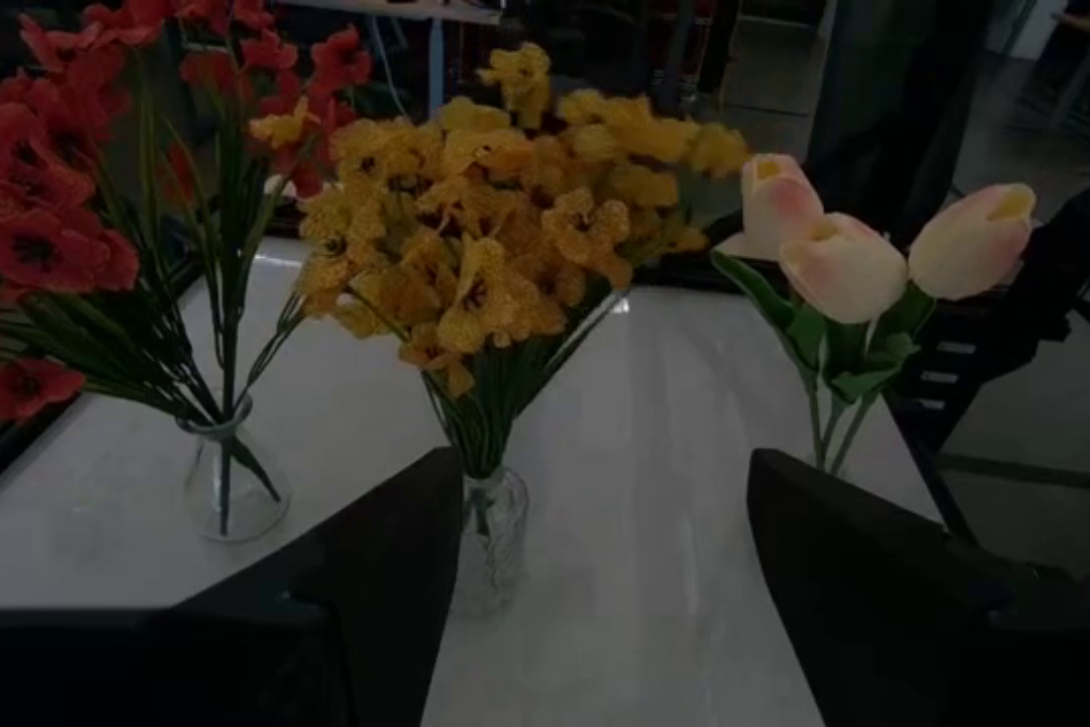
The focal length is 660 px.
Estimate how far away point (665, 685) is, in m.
0.401
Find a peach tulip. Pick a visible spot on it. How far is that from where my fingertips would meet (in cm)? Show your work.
Where the fingertips would meet: at (614, 483), depth ≈ 11.0 cm
Peach tulip: at (973, 241), depth ≈ 22.1 cm
Ahead = object depth − fingertip depth = 22.1 − 11.0 = 11.1 cm
Right of the fingertips ≈ 13.3 cm
Down from the fingertips ≈ -6.3 cm
Straight-line distance = √(ahead² + right² + down²) = √(11.1² + 13.3² + (-6.3)²) = 18.4 cm
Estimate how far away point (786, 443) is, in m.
0.592
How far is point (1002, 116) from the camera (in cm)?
435.2
